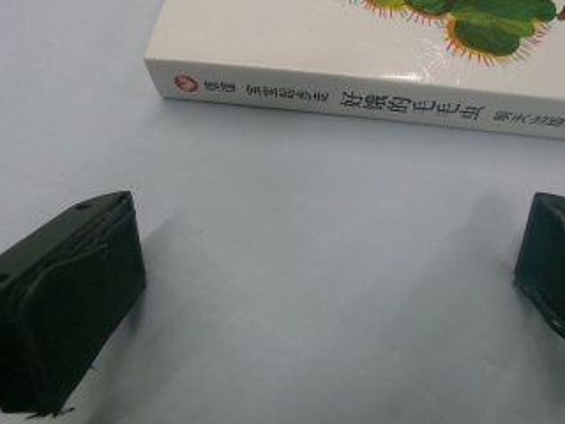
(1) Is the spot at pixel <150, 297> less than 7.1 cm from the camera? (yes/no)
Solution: No
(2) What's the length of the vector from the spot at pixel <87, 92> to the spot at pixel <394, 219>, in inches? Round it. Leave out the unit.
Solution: 4
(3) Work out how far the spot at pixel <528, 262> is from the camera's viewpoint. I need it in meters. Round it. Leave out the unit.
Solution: 0.08
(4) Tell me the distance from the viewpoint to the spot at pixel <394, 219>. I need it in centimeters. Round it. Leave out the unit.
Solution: 10
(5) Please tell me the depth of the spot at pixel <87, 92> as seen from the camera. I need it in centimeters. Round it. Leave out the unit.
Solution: 12
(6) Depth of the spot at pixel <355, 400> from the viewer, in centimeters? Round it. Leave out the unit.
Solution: 8
